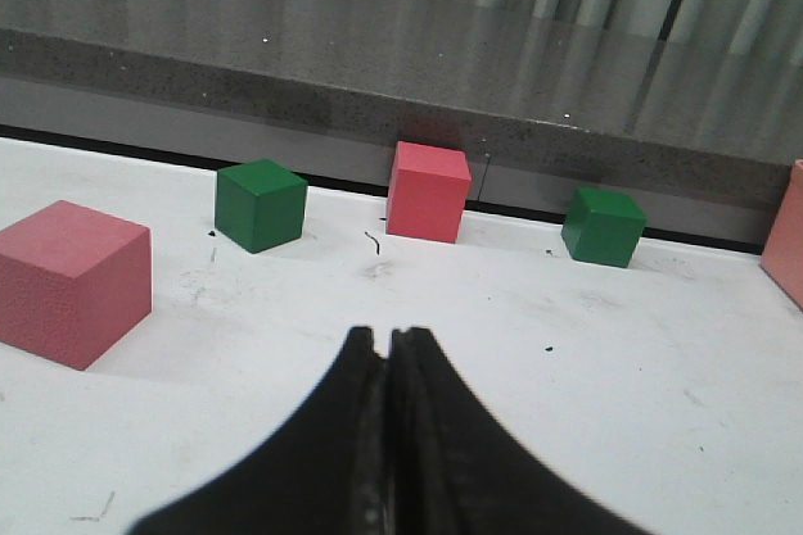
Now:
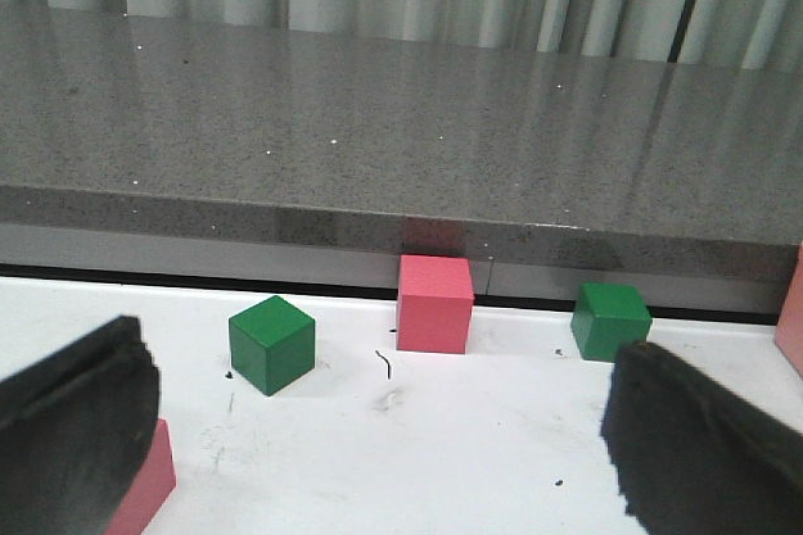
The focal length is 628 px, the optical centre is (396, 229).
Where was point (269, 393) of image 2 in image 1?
[253, 251]
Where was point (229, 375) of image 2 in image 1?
[212, 233]
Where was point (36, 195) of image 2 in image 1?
[20, 40]
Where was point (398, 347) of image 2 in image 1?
[388, 230]
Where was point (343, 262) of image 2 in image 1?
[336, 149]
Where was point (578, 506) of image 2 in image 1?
[569, 369]
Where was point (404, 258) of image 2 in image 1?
[400, 144]
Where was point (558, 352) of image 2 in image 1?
[548, 252]
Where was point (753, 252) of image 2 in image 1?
[747, 169]
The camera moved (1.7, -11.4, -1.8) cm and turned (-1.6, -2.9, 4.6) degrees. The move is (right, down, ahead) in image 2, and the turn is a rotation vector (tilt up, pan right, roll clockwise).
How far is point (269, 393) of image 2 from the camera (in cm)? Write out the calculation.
Same point in image 1: (253, 251)
Lens distortion: small
With the camera's turn undone = (253, 251) rotated by (1.6, 2.9, -4.6) degrees = (288, 243)
Disparity in y = 243 - 393 = -150 px
Pixels from centre = 243 - 229 = 14 px
Depth = (focal length · move down - pixels from centre · move ahead) / disparity = (628 · (-11.4) - 14 · (-1.8)) / (-150) = (-7159.2 - (-25.2)) / (-150) = -7134 / (-150) = 47.6 cm
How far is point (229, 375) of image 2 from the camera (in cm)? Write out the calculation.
Same point in image 1: (212, 233)
Lens distortion: small
With the camera's turn undone = (212, 233) rotated by (1.6, 2.9, -4.6) degrees = (246, 229)
Disparity in y = 229 - 375 = -146 px
Pixels from centre = 229 - 229 = 0 px
Depth = (focal length · move down - pixels from centre · move ahead) / disparity = (628 · (-11.4) - 0 · (-1.8)) / (-146) = (-7159.2 - 0) / (-146) = -7159.2 / (-146) = 49.0 cm
